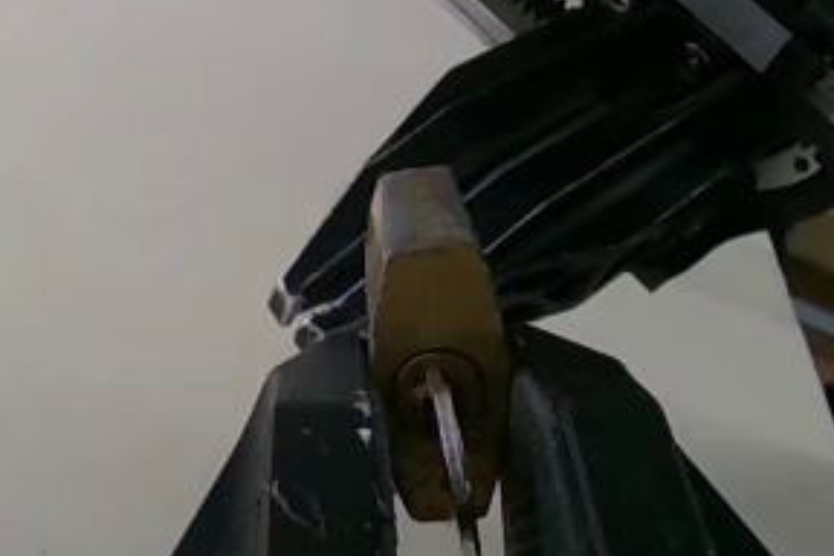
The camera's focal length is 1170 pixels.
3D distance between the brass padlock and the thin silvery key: 0.9 centimeters.
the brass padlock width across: 1.1 centimeters.
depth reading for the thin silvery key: 8.9 centimeters.
